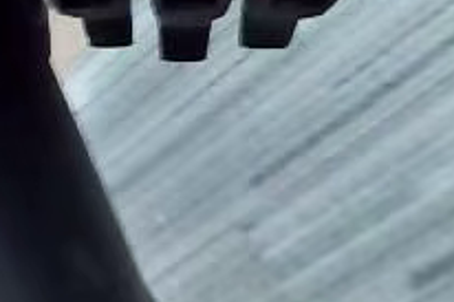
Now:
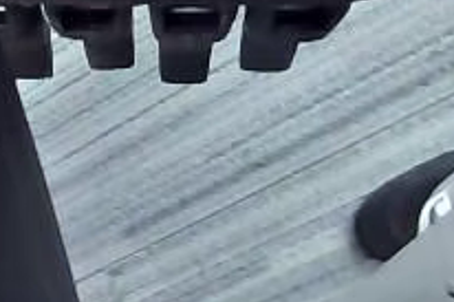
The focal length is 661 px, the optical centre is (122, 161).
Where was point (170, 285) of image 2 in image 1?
[312, 230]
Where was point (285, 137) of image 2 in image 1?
[417, 50]
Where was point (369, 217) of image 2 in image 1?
out of view
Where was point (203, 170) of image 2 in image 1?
[329, 102]
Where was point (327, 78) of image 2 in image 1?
out of view
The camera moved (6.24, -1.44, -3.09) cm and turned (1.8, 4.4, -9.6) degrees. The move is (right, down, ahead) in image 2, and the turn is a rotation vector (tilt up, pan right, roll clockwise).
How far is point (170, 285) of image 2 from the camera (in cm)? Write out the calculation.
Match in image 1: (312, 230)
Lens distortion: small
Without the rotation = (312, 230) rotated by (-1.8, -4.4, 9.6) degrees = (243, 276)
Disparity in x = 243 - 170 = 73 px
Pixels from centre = 243 - 122 = 121 px
Depth = (focal length * move right - pixels from centre * move ahead) / disparity = (661 * 6.24 - 121 * (-3.09)) / 73 = (4124.64 - (-373.89)) / 73 = 4498.53 / 73 = 61.6 cm
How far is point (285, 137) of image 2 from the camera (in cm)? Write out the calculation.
Match in image 1: (417, 50)
Lens distortion: small
Without the rotation = (417, 50) rotated by (-1.8, -4.4, 9.6) degrees = (369, 119)
Disparity in x = 369 - 285 = 84 px
Pixels from centre = 369 - 122 = 247 px
Depth = (focal length * move right - pixels from centre * move ahead) / disparity = (661 * 6.24 - 247 * (-3.09)) / 84 = (4124.64 - (-763.23)) / 84 = 4887.87 / 84 = 58.2 cm
